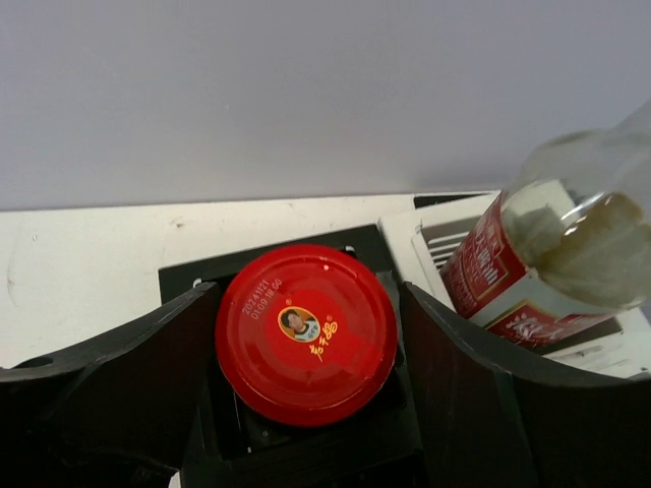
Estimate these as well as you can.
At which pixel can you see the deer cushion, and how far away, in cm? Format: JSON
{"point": null, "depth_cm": null}

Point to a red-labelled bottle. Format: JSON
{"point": [509, 272]}

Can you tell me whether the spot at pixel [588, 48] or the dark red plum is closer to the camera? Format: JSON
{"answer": null}

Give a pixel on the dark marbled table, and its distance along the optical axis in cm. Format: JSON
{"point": null, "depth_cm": null}

